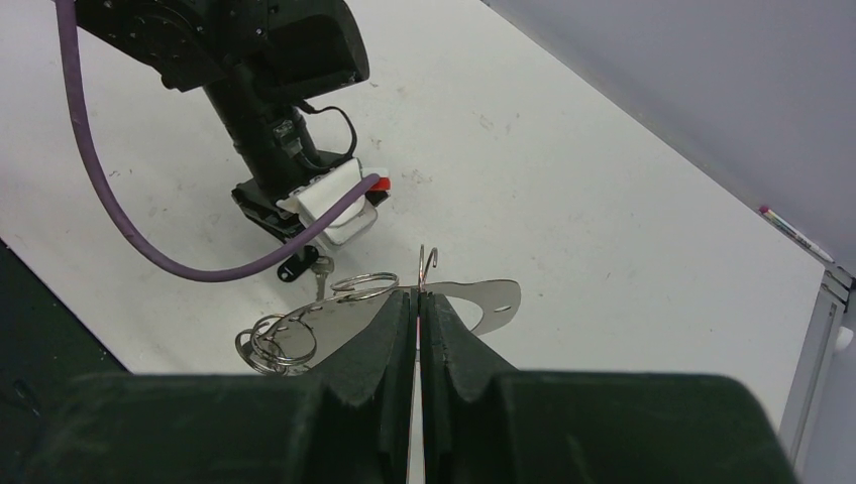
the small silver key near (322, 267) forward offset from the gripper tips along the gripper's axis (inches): 8
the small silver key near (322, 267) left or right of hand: left
